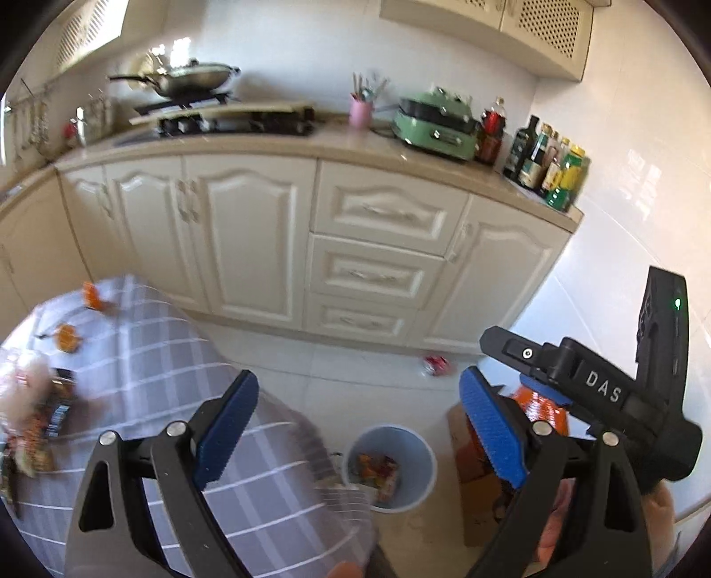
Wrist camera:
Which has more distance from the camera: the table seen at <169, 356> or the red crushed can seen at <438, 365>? red crushed can
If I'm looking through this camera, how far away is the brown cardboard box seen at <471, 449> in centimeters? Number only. 72.1
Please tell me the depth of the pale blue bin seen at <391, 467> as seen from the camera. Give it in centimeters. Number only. 75.3
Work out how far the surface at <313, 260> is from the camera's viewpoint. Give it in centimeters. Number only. 82.8
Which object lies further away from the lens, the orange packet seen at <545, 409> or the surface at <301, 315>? surface at <301, 315>
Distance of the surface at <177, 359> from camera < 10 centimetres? no
